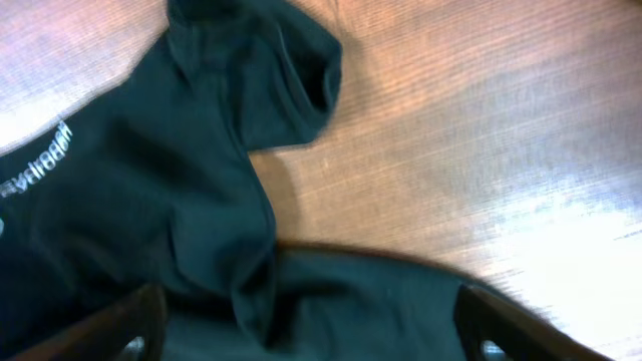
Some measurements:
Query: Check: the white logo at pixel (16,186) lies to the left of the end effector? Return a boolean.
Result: true
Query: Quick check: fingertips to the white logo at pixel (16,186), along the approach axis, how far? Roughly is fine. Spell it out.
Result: thirteen centimetres
